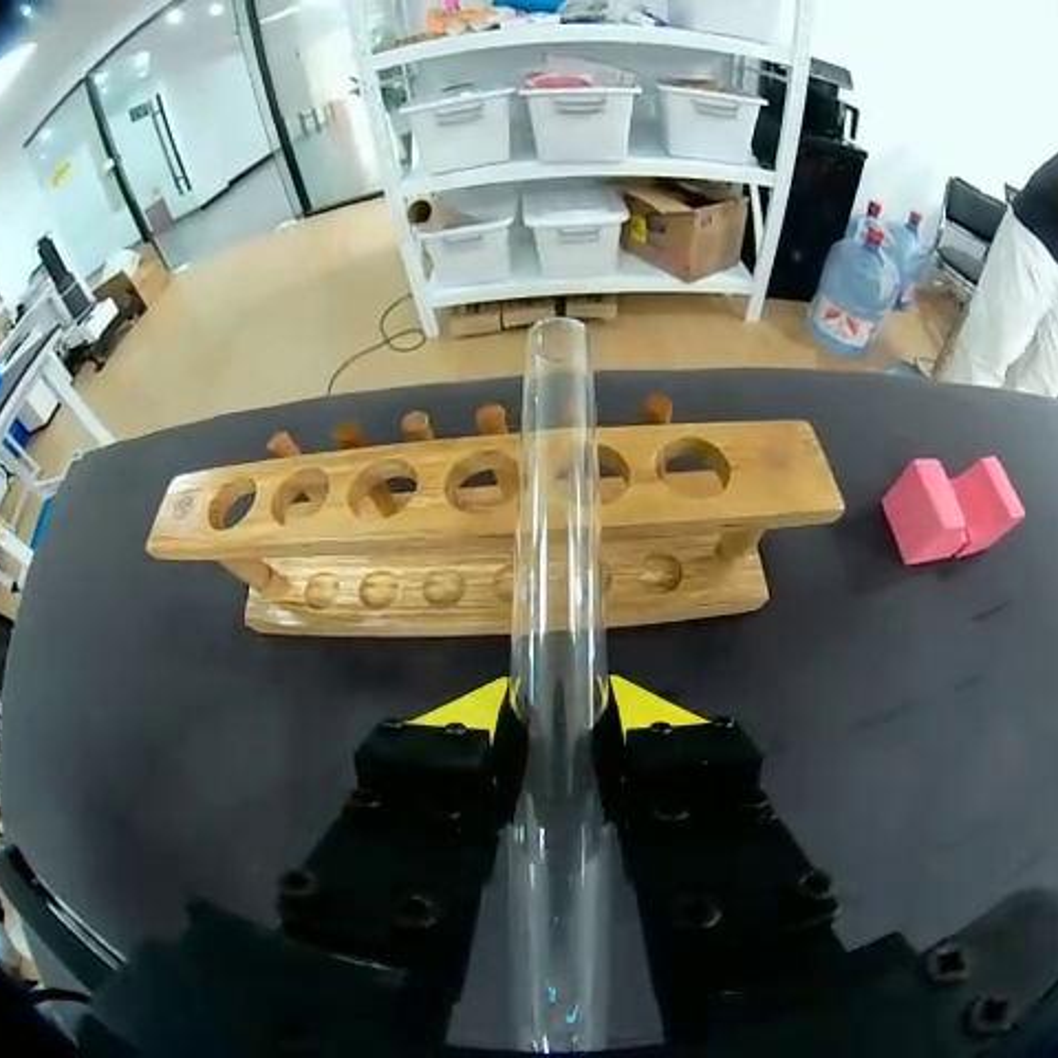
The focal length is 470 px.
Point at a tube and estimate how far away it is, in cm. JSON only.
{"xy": [560, 843], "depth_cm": 8.2}
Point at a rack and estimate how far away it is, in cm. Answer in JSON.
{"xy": [404, 181], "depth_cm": 98.8}
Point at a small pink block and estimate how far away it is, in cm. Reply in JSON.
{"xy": [922, 505], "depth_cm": 18.3}
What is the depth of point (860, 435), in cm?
24.5
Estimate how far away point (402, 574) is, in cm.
18.9
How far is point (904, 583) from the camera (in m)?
0.195
